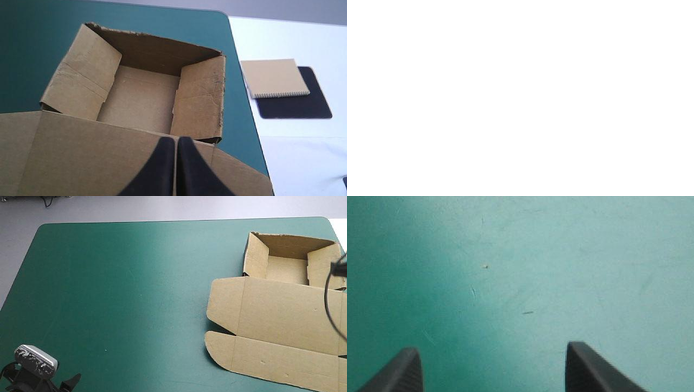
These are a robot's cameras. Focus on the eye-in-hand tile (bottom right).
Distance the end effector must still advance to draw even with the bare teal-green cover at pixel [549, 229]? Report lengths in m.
The bare teal-green cover at pixel [549, 229]: 0.215 m.
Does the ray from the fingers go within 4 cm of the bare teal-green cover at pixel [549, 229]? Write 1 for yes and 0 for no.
0
